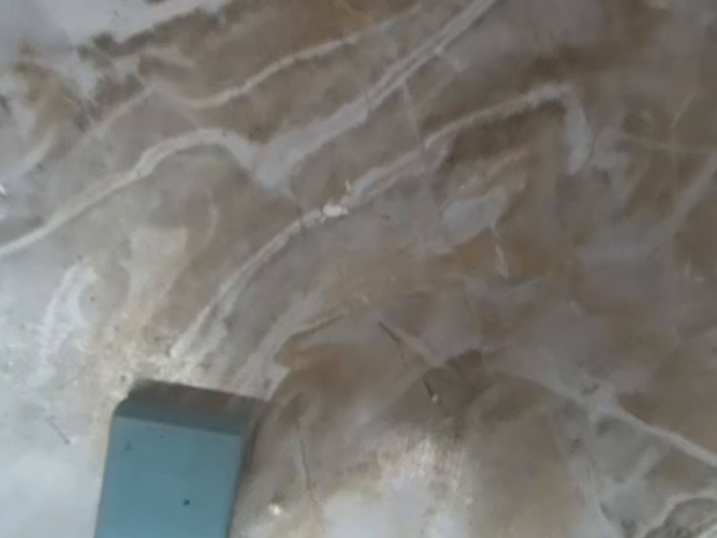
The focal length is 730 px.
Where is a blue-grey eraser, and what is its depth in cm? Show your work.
Pixel: (183, 430)
Opposite edges: (99, 508), (228, 530)
Apparent size = sqrt((228 - 99)**2 + (530 - 508)**2) = 131 px
Physical size ~ 2.4 cm
Depth = focal length * physical size / apparent size = 730 * 2.4 / 131 = 13.4 cm
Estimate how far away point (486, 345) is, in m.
0.149
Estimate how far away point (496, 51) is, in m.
0.139
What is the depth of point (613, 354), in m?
0.152
